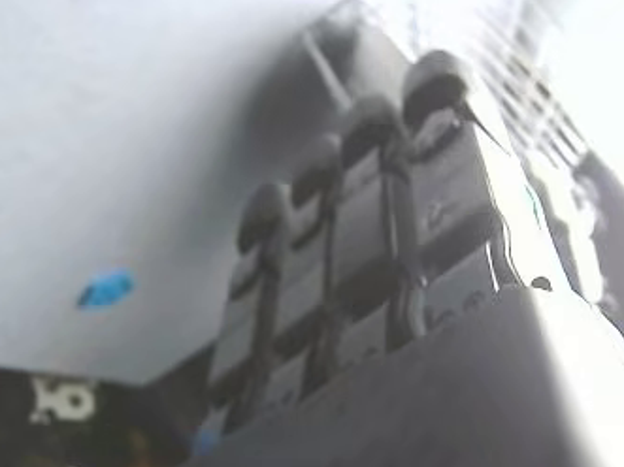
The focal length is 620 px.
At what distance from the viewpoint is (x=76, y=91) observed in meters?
0.344

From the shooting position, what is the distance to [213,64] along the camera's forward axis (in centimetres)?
40.1

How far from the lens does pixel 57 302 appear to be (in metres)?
0.543

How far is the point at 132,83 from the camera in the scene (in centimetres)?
36.9

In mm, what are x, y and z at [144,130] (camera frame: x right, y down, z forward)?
(-111, -67, 413)

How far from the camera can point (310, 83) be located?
496mm

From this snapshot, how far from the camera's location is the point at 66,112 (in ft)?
1.157

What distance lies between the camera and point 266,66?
439mm

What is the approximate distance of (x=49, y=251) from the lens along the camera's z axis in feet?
1.520

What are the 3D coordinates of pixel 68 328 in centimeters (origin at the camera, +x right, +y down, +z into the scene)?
(-24.5, 9.5, 60.5)

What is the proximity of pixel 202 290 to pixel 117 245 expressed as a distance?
24.1 centimetres

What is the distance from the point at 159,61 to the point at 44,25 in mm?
81

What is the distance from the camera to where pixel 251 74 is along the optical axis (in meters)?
0.435

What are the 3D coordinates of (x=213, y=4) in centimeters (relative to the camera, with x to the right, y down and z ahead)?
(-5.5, -12.6, 35.9)
